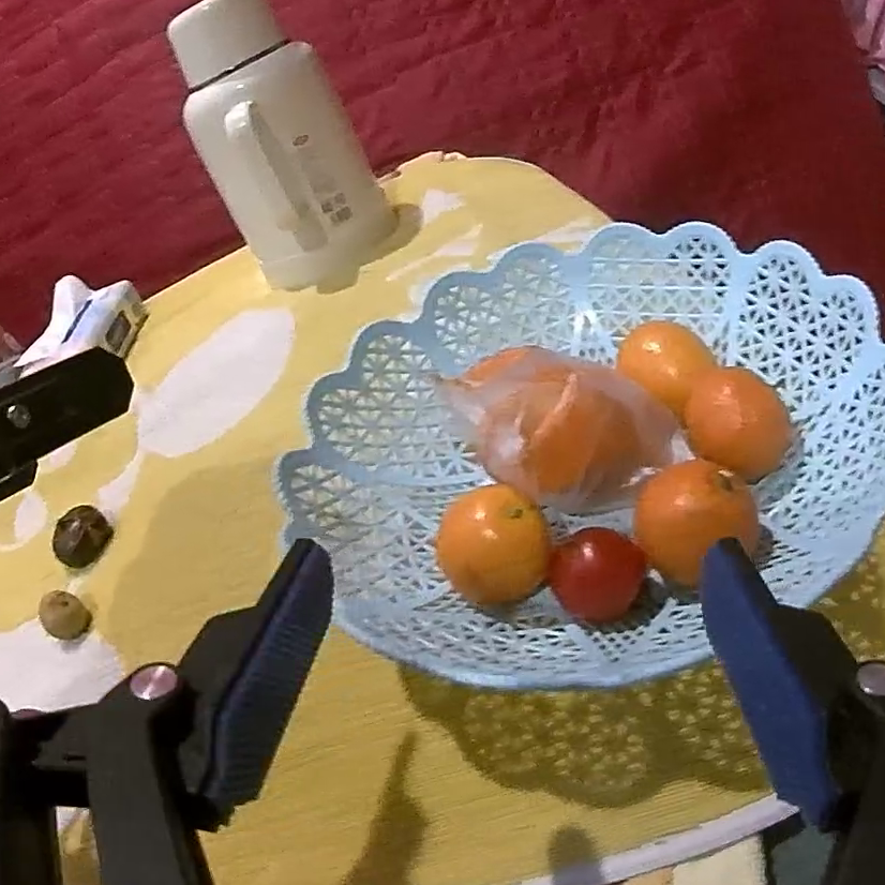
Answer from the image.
**To bring the tomato at pixel 596,573 over to the bagged orange at pixel 572,432, does the robot need to move it down or up in the image?**
up

**Is the tomato at pixel 596,573 wider than 0.6 inches across?**
yep

**Which way should someone move the tomato at pixel 596,573 so it appears centred left-to-right in the photo, with the camera unchanged?**
left

